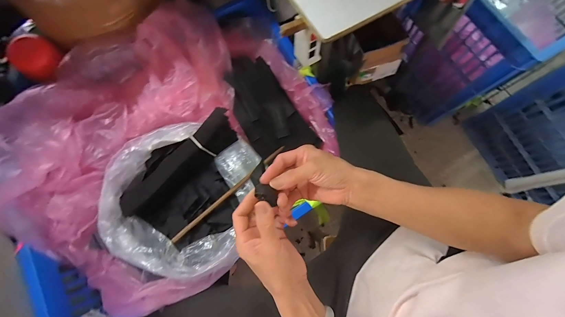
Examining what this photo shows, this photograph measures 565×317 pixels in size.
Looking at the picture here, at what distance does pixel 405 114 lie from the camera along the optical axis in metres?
1.072

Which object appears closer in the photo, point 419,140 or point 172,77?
point 172,77

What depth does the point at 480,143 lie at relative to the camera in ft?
3.290

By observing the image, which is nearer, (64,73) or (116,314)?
(116,314)

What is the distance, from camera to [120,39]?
65.6cm

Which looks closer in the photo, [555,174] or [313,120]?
[313,120]

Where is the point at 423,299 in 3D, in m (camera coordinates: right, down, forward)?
(0.156, 0.157, 0.268)

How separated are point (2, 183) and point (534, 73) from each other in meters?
1.905

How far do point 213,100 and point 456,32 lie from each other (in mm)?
763

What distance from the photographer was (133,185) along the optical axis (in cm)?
60.1

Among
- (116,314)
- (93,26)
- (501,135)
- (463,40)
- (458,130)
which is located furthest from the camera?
(458,130)

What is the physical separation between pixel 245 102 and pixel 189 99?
15.3cm

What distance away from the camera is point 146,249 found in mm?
518

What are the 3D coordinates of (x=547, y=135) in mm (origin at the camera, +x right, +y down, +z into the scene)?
(849, -73, 771)

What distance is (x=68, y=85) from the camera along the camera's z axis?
0.612m

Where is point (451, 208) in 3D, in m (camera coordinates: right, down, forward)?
(0.197, 0.059, 0.281)

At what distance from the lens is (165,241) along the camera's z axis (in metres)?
0.564

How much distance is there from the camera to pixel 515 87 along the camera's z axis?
113.9 centimetres

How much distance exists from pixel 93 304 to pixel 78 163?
363 mm

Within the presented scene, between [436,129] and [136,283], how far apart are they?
1.176 meters

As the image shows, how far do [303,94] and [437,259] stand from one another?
46.1cm

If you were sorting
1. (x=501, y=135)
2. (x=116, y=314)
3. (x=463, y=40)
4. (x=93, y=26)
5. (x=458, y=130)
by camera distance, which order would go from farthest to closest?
(x=458, y=130) → (x=501, y=135) → (x=463, y=40) → (x=93, y=26) → (x=116, y=314)

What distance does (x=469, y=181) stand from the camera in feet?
3.254
